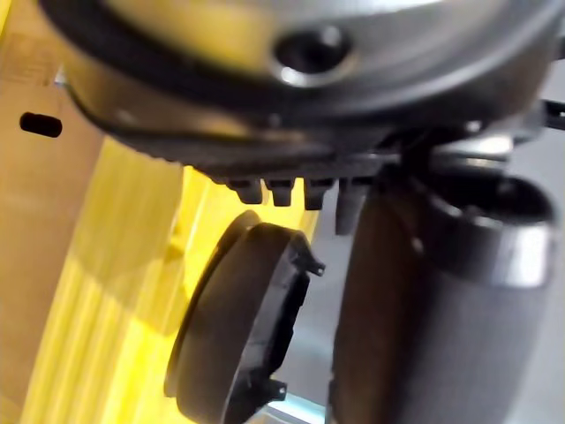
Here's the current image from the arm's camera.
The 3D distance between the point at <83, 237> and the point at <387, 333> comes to 143 mm.
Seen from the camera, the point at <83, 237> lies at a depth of 129 mm.
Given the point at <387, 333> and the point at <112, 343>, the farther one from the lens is the point at <112, 343>.
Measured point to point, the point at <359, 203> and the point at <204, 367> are 123 mm apart.
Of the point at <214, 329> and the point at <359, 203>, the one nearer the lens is the point at <359, 203>.
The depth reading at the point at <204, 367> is 146 mm.
